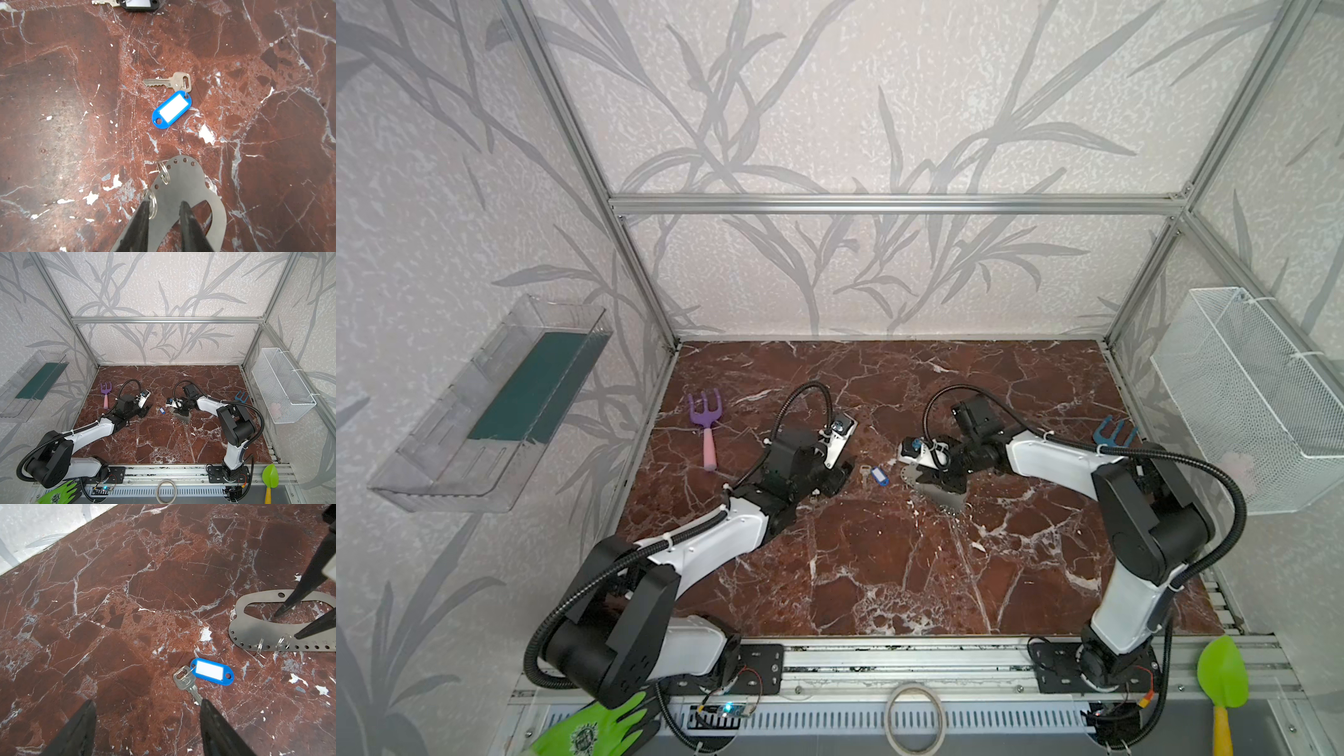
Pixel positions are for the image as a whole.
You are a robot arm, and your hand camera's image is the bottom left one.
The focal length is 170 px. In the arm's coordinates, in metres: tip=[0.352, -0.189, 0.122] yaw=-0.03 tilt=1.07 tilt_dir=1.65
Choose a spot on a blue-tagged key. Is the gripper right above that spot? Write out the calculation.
Blue-tagged key: pixel (184, 679)
Spot straight below the gripper: (164, 722)
Error right in the image ≈ 0.026 m
Error up in the image ≈ 0.041 m
Image right, in the arm's axes = (cos(yaw), sin(yaw)) = (cos(-0.03), sin(-0.03)) = (1.000, -0.030)
Image up, in the arm's axes = (-sin(yaw), cos(yaw)) = (0.030, 1.000)
Move = error right × image right + error up × image up = 0.026 × (1.000, -0.030) + 0.041 × (0.030, 1.000) = (0.027, 0.040) m
New position = tip + move = (0.352, -0.189) + (0.027, 0.040) = (0.379, -0.149) m
Length of the move = √(0.027² + 0.040²) = 0.048 m
Lined up (within 0.02 m)? 0.048 ≥ 0.02, so no
